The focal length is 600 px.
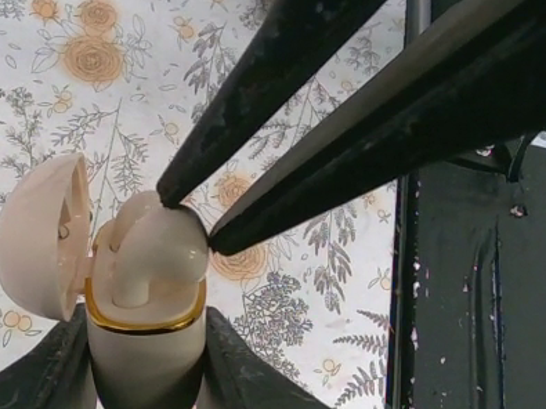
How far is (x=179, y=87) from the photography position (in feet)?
1.410

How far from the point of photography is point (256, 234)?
99 millimetres

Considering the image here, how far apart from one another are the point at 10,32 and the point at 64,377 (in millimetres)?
379

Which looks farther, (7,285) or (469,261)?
(469,261)

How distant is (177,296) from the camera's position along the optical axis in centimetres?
10.4

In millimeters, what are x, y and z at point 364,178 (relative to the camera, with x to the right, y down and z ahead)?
(12, -3, 85)

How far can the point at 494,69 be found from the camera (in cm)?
6.9

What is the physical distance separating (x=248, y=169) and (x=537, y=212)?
0.221 meters

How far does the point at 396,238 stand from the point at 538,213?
0.120m

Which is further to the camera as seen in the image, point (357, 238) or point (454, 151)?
point (357, 238)

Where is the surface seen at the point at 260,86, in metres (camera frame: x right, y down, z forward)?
(-0.002, -0.016, 0.082)

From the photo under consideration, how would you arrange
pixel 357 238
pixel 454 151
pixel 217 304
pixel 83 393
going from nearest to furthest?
pixel 454 151
pixel 83 393
pixel 217 304
pixel 357 238

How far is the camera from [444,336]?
411 mm

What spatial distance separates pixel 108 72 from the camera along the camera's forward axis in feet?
1.362

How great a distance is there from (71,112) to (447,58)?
1.164ft

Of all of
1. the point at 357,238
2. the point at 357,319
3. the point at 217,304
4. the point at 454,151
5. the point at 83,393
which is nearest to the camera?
the point at 454,151

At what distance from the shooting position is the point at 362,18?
7.4 centimetres

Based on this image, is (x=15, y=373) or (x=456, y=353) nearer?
(x=15, y=373)

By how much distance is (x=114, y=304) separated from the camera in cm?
10.0

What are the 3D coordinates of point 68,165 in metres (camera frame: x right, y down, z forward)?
(-0.042, -0.008, 0.117)

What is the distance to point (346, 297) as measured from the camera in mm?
400
